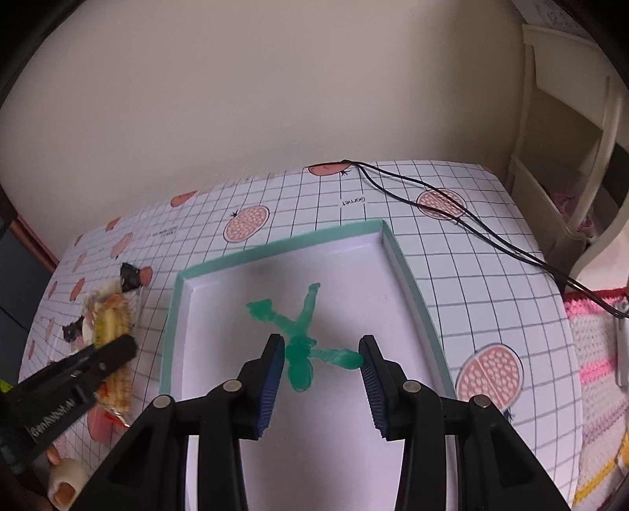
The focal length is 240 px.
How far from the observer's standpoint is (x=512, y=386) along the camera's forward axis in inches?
5.41

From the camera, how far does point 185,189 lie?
0.429m

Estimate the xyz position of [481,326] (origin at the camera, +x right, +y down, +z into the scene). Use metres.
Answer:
(0.142, 0.043, 0.175)

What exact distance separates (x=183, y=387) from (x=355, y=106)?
1.435 ft

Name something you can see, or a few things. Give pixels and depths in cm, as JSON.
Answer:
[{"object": "tray", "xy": [406, 272], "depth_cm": 19.2}]

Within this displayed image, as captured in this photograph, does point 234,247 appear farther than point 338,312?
Yes

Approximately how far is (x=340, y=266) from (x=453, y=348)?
0.427 ft

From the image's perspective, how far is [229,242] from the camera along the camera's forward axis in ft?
0.963

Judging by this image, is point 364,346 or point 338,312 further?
point 338,312

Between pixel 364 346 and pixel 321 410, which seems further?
pixel 321 410

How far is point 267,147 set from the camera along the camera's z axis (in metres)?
0.376

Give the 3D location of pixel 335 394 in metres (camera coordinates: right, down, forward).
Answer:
(0.013, 0.090, 0.169)

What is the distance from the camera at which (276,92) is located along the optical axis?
0.298 meters

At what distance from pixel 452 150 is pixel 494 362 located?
14.27 inches

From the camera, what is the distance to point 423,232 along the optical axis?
24.4 cm

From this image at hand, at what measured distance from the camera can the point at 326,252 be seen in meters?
0.245

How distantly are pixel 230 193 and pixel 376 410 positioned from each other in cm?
38.3

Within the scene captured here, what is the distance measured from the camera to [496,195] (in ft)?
0.850
